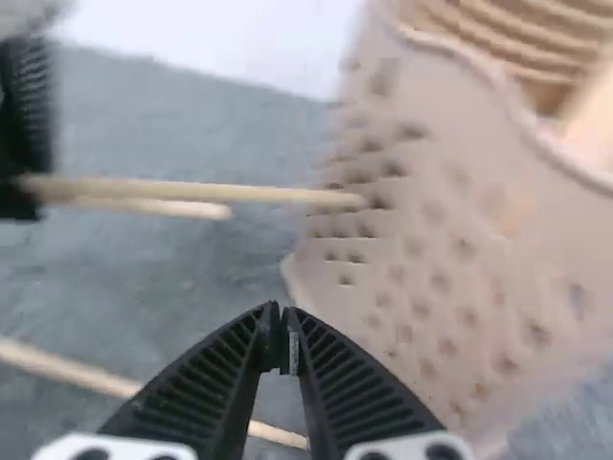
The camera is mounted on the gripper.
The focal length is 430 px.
Need the closer of the basket wall at [460, 220] and the point at [127, 337] to the camera. Format: JSON
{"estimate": "basket wall at [460, 220]"}
Need the closer of the point at [330, 313] and the point at [570, 370] to the camera. Format: JSON
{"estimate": "point at [570, 370]"}
Need the closer of the point at [76, 358] and the point at [510, 353] to the camera. Format: JSON
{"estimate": "point at [510, 353]"}
Need the closer of the point at [595, 232] and the point at [111, 55] to the camera. Format: JSON
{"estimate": "point at [595, 232]"}
